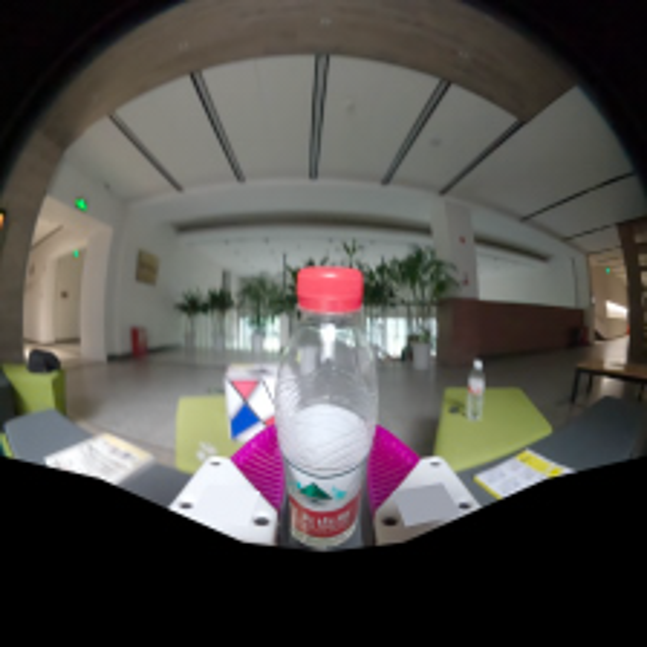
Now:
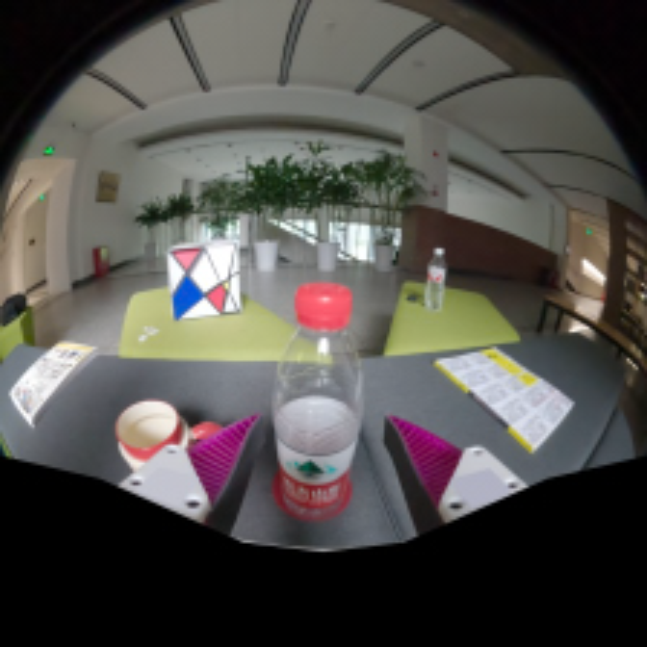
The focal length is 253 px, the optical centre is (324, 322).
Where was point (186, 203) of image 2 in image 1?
[226, 298]
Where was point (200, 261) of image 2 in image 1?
[258, 391]
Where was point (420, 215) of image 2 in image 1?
[453, 306]
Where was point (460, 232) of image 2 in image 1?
[493, 317]
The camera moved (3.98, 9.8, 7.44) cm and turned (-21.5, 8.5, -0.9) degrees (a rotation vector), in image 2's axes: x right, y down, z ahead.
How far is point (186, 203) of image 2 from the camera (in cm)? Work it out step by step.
Match in image 1: (226, 298)
Lens distortion: too large to triangulate
Depth by eye ≈ 474.5 cm
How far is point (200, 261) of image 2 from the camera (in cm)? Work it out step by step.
Match in image 1: (258, 391)
Lens distortion: too large to triangulate
Depth by eye ≈ 62.6 cm
